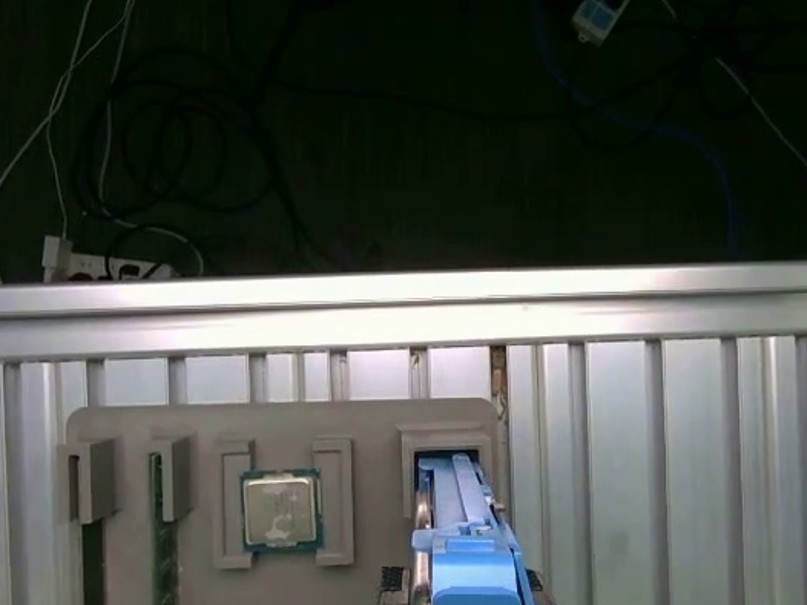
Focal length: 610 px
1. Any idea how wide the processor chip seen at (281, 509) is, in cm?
about 4 cm
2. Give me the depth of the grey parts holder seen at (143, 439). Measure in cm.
about 29 cm
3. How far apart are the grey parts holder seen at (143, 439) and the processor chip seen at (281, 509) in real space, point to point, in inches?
about 3 in
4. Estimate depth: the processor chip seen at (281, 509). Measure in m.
about 0.28 m
